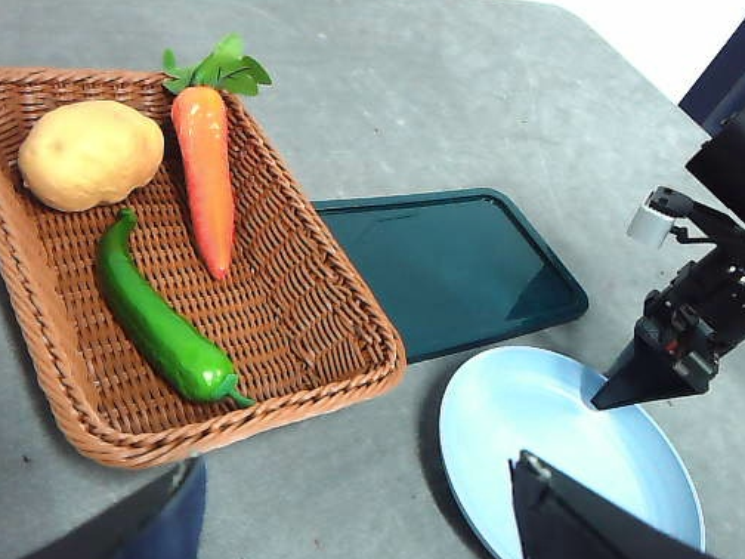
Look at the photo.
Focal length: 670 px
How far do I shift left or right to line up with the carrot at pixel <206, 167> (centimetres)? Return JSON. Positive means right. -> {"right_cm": -10.7}
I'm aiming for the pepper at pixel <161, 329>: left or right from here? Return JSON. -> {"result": "left"}
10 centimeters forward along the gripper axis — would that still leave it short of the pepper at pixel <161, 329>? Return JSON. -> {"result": true}
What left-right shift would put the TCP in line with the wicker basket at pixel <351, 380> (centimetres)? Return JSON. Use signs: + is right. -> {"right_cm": -0.6}
